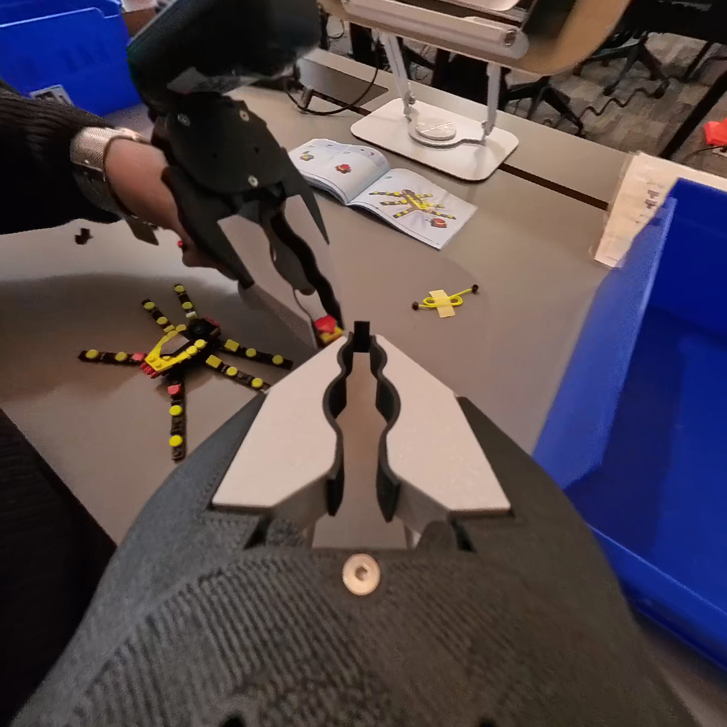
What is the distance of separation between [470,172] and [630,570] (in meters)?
0.456

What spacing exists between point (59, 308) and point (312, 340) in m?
0.254

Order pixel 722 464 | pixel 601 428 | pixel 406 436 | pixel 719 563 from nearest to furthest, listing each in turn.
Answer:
pixel 406 436 < pixel 601 428 < pixel 719 563 < pixel 722 464

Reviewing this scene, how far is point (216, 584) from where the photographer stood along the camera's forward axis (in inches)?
1.92

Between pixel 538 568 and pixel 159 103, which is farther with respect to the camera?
pixel 159 103

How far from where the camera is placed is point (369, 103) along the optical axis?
52.3 cm

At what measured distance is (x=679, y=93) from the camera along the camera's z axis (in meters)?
2.390

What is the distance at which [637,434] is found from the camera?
0.799 ft

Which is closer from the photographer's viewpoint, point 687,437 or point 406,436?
point 406,436

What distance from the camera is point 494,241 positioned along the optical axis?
357 millimetres

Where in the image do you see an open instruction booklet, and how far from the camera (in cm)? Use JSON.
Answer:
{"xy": [385, 192], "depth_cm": 37.8}

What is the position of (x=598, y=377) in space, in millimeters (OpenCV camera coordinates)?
(135, 8, 175)

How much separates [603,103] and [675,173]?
9.040ft

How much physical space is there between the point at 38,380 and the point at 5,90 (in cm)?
21.0

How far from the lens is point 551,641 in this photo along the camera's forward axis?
0.043m

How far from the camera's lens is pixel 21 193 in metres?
0.218

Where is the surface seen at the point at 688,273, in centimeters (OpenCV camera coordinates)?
(29.6, -8.2, 27.8)

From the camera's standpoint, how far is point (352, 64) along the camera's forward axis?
601 mm
